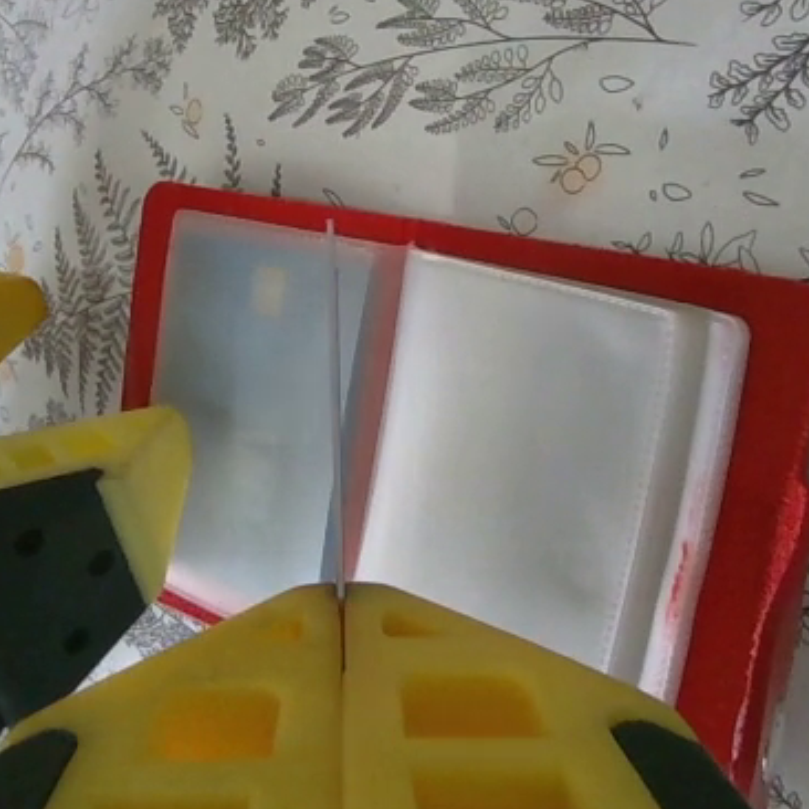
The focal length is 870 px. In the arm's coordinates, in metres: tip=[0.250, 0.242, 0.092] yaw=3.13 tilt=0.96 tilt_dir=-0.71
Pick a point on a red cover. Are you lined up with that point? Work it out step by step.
Red cover: pixel (750, 602)
Where the gripper would land, going straight down: (662, 545)
Gap right in the picture ≈ 0.012 m
Gap up in the picture ≈ -0.009 m
Picture right, in the arm's axes = (cos(yaw), sin(yaw)) = (cos(3.13), sin(3.13)) = (-1.000, 0.012)
Picture up, in the arm's axes = (-sin(yaw), cos(yaw)) = (-0.012, -1.000)
Move = gap right × picture right + gap up × picture up = 0.012 × (-1.000, 0.012) + (-0.009) × (-0.012, -1.000) = (-0.012, 0.009) m
New position = tip + move = (0.250, 0.242) + (-0.012, 0.009) = (0.238, 0.251) m
Length of the move = √((-0.012)² + 0.009²) = 0.015 m
Lined up (within 0.02 m)? 0.015 < 0.02, so yes
